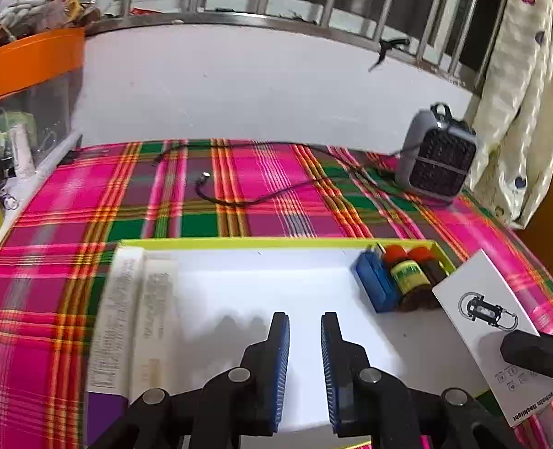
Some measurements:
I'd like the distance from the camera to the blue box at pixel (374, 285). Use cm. 21.0 cm, roughly.
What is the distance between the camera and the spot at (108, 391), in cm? The camera is 10.2 cm from the spot at (108, 391).
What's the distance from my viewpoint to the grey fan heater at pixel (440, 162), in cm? Roughly 34.7 cm from the viewpoint.
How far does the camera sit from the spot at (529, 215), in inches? Its depth is about 23.9 in.
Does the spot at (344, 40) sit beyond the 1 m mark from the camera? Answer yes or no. no
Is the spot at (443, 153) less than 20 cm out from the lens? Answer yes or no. no
